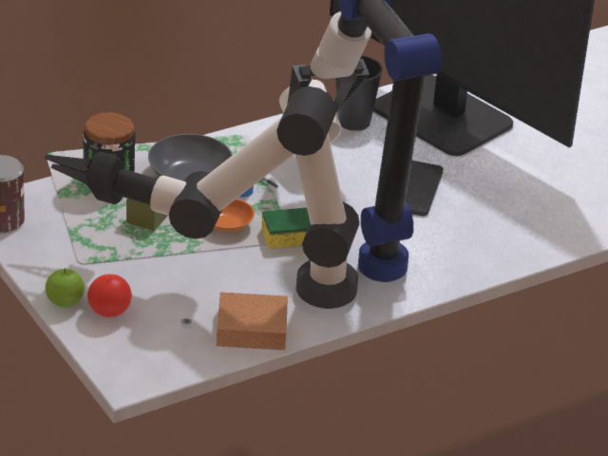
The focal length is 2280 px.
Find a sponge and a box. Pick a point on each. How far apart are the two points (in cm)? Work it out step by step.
Sponge: pixel (285, 227), depth ≈ 373.7 cm
Box: pixel (252, 321), depth ≈ 353.6 cm
Offset in the image plane ≈ 15.4 cm
Depth offset = 373.7 - 353.6 = 20.1 cm
Straight-line distance = √(offset in the image plane² + depth offset²) = √(15.4² + 20.1²) = 25.3 cm
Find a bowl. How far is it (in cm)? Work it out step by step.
Location: (187, 155)
Edge pixels: (151, 166), (223, 143)
Size in the image = √((223 - 151)² + (166 - 143)²) = 76 px
True size ≈ 13.2 cm
Distance = focal length × true size / size in the image = 2280 × 13.2 / 76 = 396.0 cm
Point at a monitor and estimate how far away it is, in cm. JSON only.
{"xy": [497, 67], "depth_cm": 395.0}
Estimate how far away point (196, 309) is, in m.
3.61
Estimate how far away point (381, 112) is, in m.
4.09
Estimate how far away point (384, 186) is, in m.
3.60
